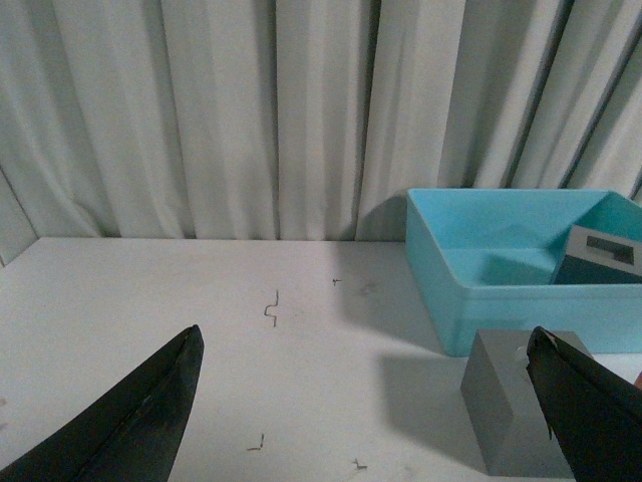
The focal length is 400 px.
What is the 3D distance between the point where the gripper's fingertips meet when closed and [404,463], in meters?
0.292

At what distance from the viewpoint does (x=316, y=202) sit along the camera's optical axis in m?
0.602

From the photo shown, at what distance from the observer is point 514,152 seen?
576 millimetres

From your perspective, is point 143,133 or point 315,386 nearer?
point 315,386

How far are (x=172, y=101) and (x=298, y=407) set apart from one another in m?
0.409

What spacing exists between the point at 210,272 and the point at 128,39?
1.007 feet

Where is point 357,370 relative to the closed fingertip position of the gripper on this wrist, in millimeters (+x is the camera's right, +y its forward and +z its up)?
(30, 322, -109)

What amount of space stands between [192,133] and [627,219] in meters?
0.611

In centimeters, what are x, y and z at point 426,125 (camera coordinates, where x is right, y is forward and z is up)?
(14.1, 53.3, 16.3)

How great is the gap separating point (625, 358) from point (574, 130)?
0.300 metres

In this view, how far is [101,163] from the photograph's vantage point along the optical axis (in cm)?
55.2

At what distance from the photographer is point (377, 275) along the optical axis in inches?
22.35

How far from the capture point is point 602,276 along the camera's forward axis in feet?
1.474

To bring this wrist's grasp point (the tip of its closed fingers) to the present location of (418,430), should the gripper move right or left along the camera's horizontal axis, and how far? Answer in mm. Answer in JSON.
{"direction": "right", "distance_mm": 80}

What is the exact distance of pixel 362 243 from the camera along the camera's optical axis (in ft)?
2.099

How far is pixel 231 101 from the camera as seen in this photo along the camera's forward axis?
1.673ft

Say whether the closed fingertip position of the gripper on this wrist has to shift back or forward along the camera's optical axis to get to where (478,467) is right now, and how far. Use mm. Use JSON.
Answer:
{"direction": "forward", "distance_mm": 232}

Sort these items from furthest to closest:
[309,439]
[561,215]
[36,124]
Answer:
1. [561,215]
2. [36,124]
3. [309,439]

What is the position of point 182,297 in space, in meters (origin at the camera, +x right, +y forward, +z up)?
(-0.181, 0.523, -0.066)

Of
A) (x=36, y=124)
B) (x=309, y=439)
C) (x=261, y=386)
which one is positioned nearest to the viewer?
(x=309, y=439)

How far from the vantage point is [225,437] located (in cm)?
35.6

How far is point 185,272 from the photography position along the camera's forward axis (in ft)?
1.864

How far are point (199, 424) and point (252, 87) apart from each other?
390 millimetres

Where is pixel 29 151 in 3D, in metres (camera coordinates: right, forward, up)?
(-0.400, 0.544, 0.131)

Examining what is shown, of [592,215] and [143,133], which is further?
[592,215]

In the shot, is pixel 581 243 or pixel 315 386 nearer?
pixel 315 386

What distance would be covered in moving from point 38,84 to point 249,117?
27.0 cm
